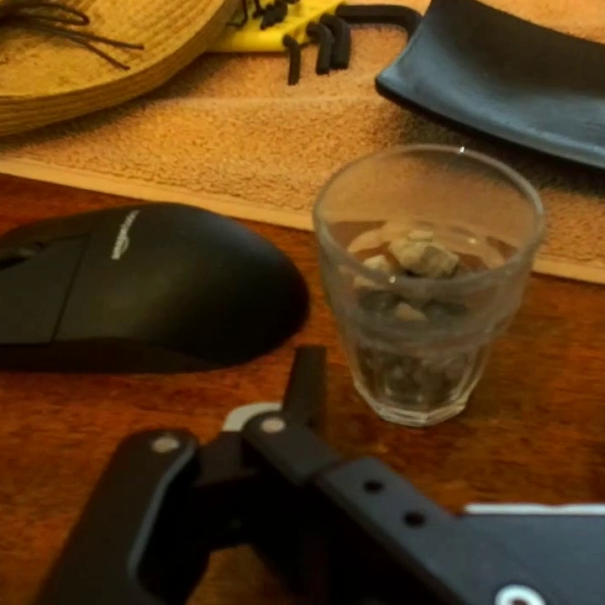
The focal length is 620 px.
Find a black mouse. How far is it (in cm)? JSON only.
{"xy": [135, 288], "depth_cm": 17.1}
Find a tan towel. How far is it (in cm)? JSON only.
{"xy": [233, 141], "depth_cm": 26.3}
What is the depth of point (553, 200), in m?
0.233
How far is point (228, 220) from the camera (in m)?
0.195
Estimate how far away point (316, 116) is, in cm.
26.6
